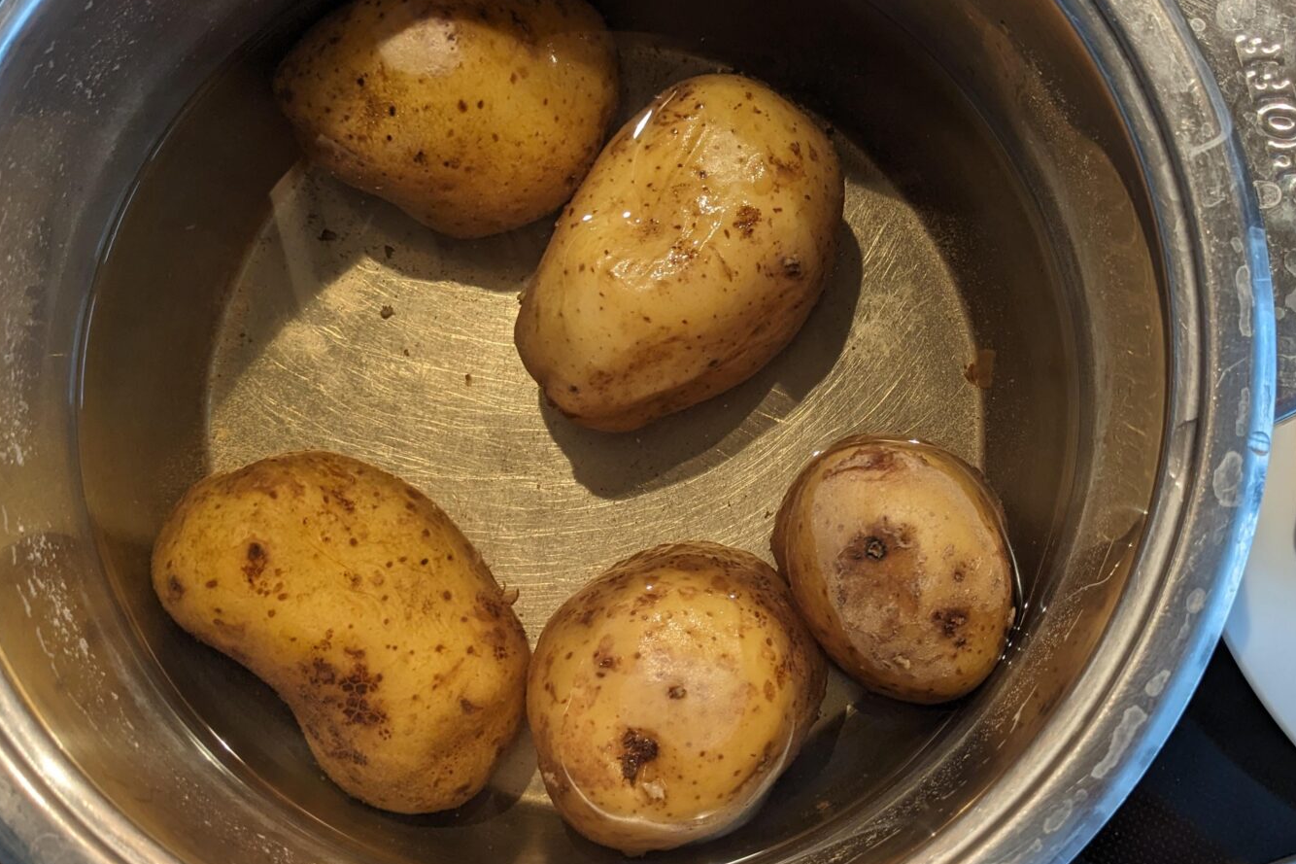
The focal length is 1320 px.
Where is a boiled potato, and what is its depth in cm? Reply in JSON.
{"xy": [354, 620], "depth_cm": 26.0}
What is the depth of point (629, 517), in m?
0.32
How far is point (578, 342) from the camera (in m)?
0.28
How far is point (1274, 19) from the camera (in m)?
0.24
